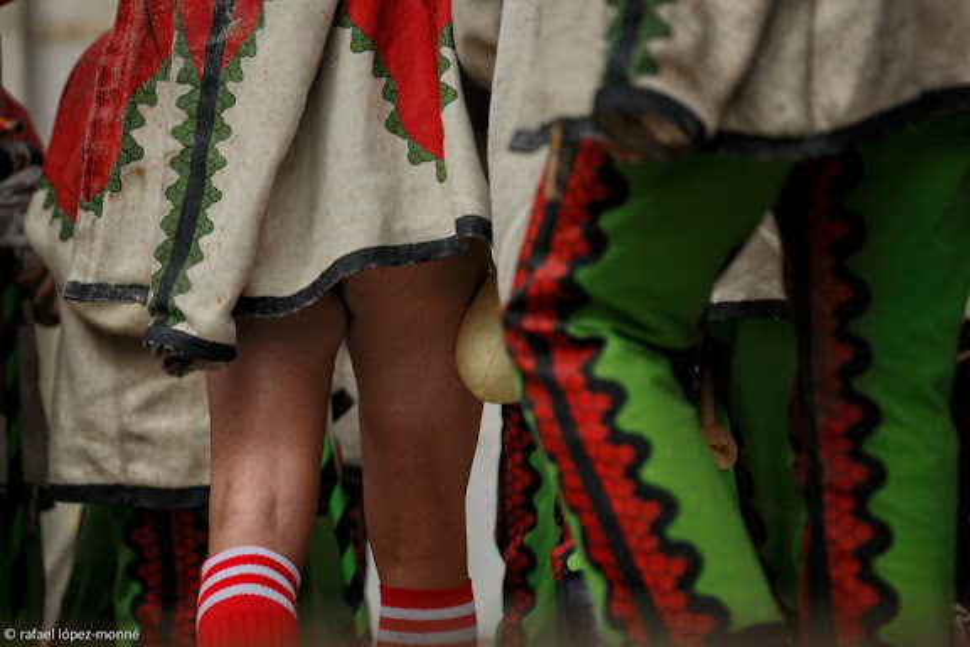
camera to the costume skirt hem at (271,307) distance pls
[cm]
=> about 223.2cm
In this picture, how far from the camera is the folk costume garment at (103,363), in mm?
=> about 2851mm
